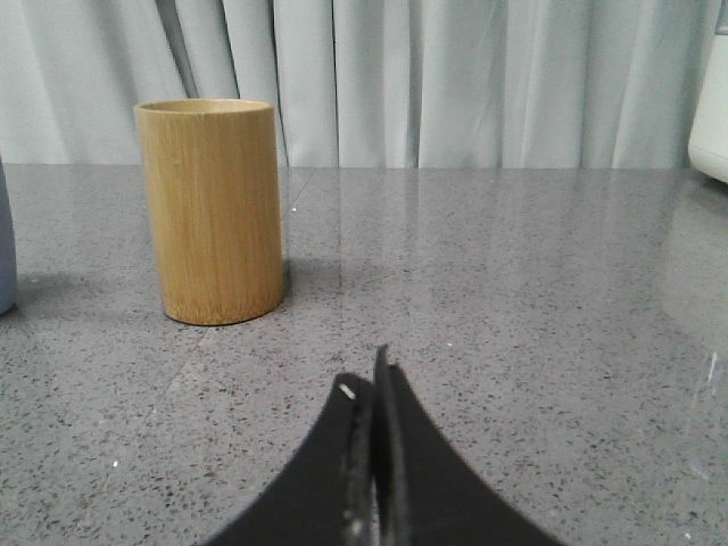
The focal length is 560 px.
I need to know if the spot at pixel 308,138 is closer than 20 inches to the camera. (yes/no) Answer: no
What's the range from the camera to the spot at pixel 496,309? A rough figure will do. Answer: about 15 inches
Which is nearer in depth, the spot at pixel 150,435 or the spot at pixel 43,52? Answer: the spot at pixel 150,435
